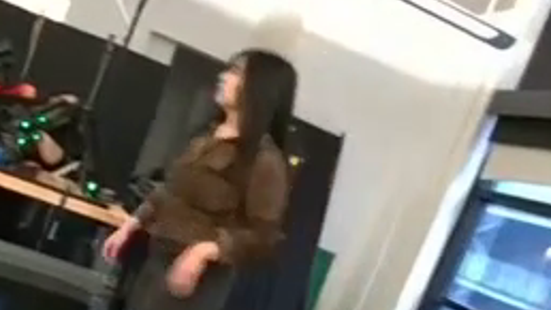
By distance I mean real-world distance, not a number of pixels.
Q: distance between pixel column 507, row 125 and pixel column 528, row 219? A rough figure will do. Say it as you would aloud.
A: seventy-four centimetres
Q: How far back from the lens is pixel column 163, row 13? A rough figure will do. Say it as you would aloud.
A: four hundred seventy-two centimetres
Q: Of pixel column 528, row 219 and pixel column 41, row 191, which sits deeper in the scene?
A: pixel column 528, row 219
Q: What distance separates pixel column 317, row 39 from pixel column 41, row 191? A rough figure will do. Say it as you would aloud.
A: two hundred eighty-one centimetres
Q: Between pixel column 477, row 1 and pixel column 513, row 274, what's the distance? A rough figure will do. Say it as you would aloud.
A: one hundred eighty centimetres
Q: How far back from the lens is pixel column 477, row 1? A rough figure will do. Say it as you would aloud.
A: four hundred ninety centimetres
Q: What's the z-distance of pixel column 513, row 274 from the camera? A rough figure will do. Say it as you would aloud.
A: four hundred ninety-six centimetres
